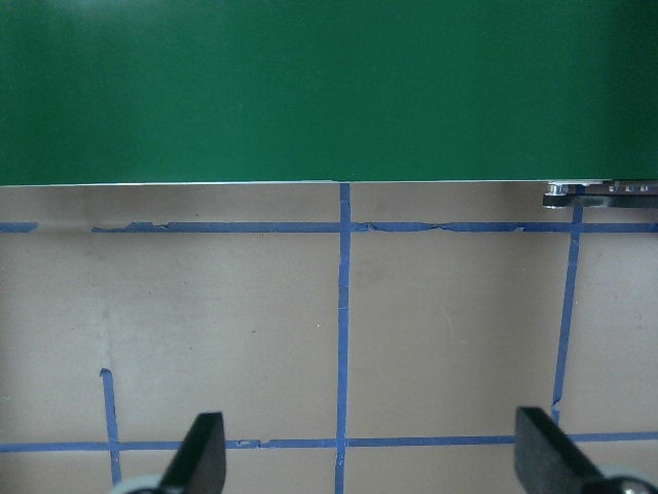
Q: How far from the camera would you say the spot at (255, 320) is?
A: Around 49.3 centimeters.
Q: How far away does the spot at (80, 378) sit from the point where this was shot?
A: Depth: 49.6 centimeters.
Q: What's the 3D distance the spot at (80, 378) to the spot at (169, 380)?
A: Roughly 9.1 centimeters in a straight line.
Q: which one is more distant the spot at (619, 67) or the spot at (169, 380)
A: I'd go with the spot at (169, 380).
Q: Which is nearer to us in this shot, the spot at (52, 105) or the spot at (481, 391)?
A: The spot at (52, 105) is closer.
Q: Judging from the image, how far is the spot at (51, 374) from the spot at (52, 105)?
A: Around 27.9 centimeters, point to point.
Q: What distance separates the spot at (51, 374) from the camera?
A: Roughly 49.4 centimeters.
